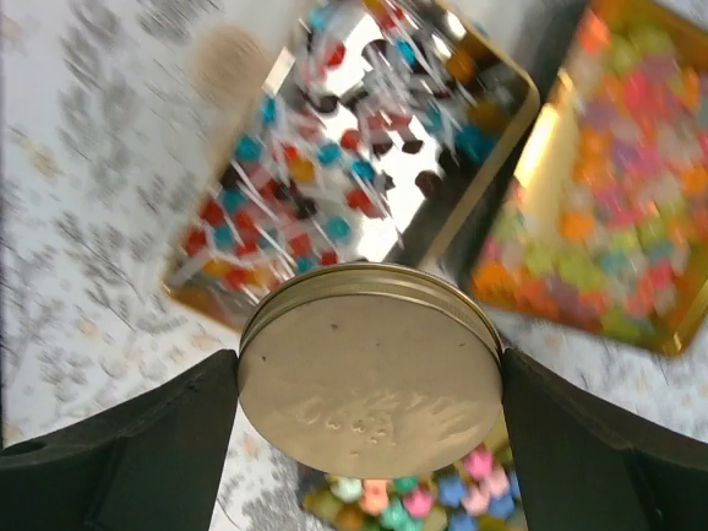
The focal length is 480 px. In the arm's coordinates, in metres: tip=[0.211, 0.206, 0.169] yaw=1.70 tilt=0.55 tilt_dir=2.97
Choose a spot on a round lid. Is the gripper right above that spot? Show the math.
Round lid: at (370, 368)
Going straight down, the gripper lands at: (372, 361)
Offset right in the picture ~ -0.003 m
Offset up in the picture ~ 0.003 m
Picture right, in the arm's axes = (cos(yaw), sin(yaw)) = (cos(1.70), sin(1.70)) = (-0.129, 0.992)
Picture up, in the arm's axes = (-sin(yaw), cos(yaw)) = (-0.992, -0.129)
Move = offset right * picture right + offset up * picture up = -0.003 * (-0.129, 0.992) + 0.003 * (-0.992, -0.129) = (-0.003, -0.003) m
Target = tip + move = (0.211, 0.206) + (-0.003, -0.003) = (0.208, 0.203) m
Length of the move = sqrt((-0.003)**2 + (-0.003)**2) = 0.004 m
Lined up (within 0.02 m)? 0.004 < 0.02, so yes
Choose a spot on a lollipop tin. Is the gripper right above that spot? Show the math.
Lollipop tin: at (388, 227)
Going straight down, the gripper lands at: (372, 361)
Offset right in the picture ~ 0.035 m
Offset up in the picture ~ 0.011 m
Picture right, in the arm's axes = (cos(yaw), sin(yaw)) = (cos(1.70), sin(1.70)) = (-0.129, 0.992)
Picture up, in the arm's axes = (-sin(yaw), cos(yaw)) = (-0.992, -0.129)
Move = offset right * picture right + offset up * picture up = 0.035 * (-0.129, 0.992) + 0.011 * (-0.992, -0.129) = (-0.015, 0.033) m
Target = tip + move = (0.211, 0.206) + (-0.015, 0.033) = (0.196, 0.239) m
Length of the move = sqrt((-0.015)**2 + 0.033**2) = 0.036 m
Lined up (within 0.02 m)? 0.036 >= 0.02, so no
